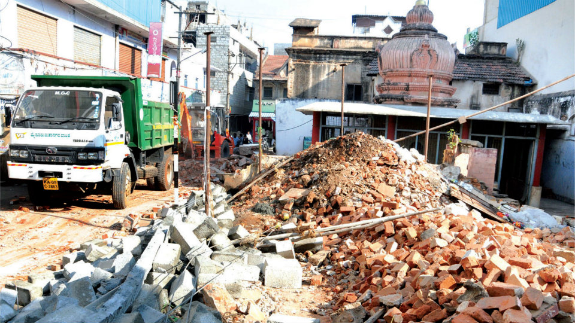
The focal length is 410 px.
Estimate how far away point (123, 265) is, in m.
4.977
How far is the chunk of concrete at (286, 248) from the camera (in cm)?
600.8
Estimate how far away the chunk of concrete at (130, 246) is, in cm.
563.3
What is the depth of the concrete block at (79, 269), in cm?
487.5
